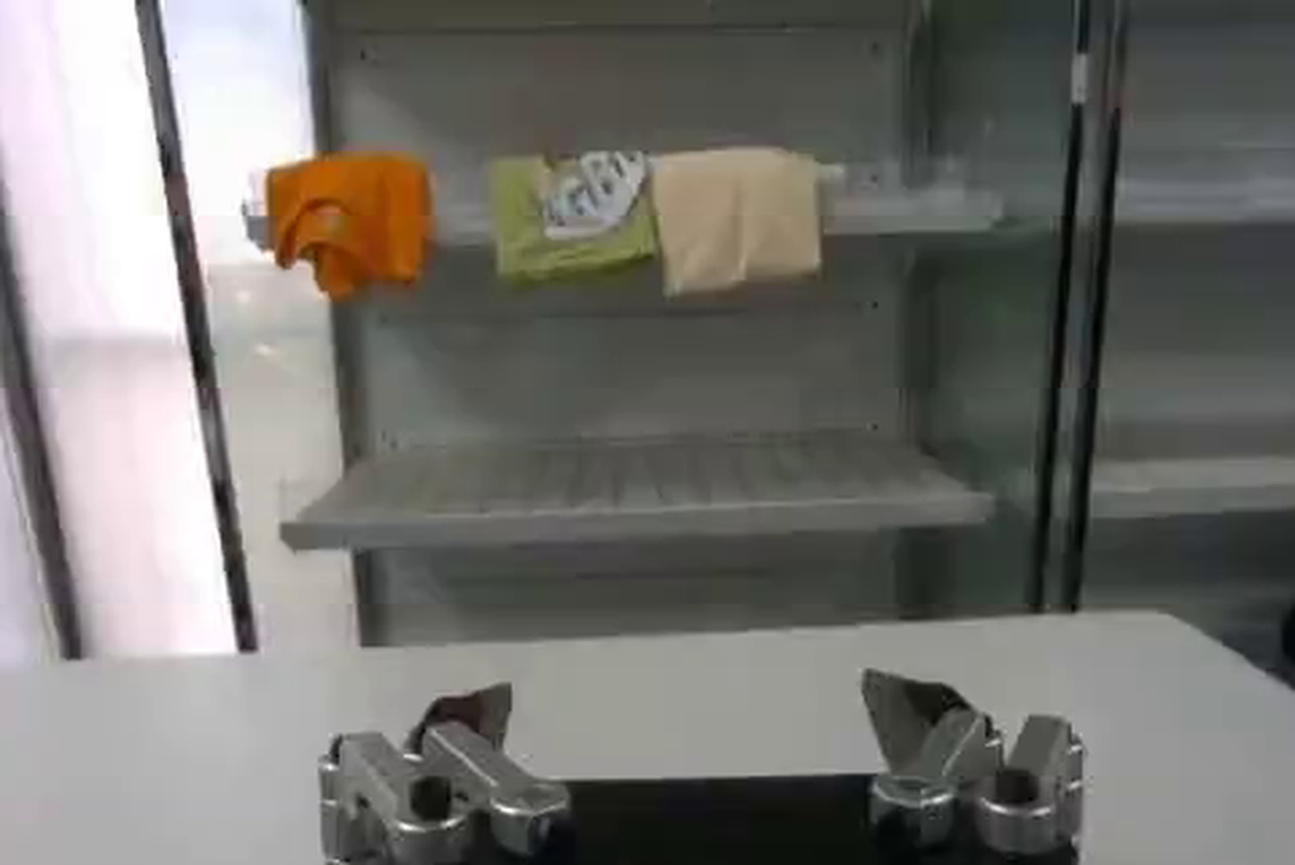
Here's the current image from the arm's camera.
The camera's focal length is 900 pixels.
### Is the fabric at <348, 200>'s width bigger than 260 millimetres?
Nope

### What is the depth value of the fabric at <348, 200>?
~1004 millimetres

